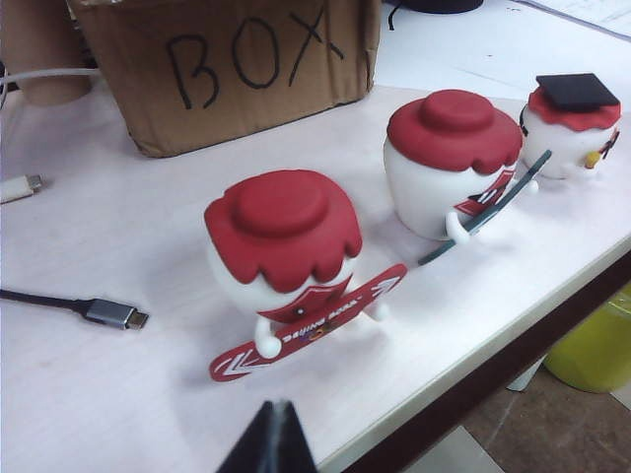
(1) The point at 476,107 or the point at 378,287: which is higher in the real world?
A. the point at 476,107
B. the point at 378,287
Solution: A. the point at 476,107
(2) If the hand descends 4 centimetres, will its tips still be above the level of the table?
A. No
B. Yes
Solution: B. Yes
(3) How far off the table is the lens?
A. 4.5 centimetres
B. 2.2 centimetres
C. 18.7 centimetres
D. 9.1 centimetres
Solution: C. 18.7 centimetres
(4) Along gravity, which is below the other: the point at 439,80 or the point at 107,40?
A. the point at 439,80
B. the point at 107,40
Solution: A. the point at 439,80
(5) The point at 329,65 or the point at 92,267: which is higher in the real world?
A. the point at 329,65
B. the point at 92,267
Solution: A. the point at 329,65
